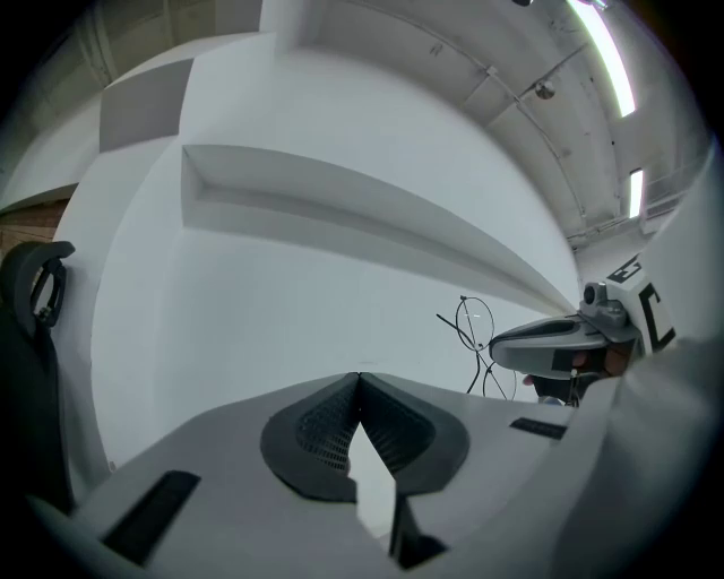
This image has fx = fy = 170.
Estimate how far from the lens the surface at 468,171 is. [cm] Tell me briefly. Answer: Maybe 48.2 centimeters.
Say the depth of the surface at 382,368. [cm] Tell me briefly. Answer: 40.1 centimeters from the camera.
Estimate depth: the surface at 459,216. [cm] Tell me briefly. Answer: I'd estimate 39.7 centimeters.
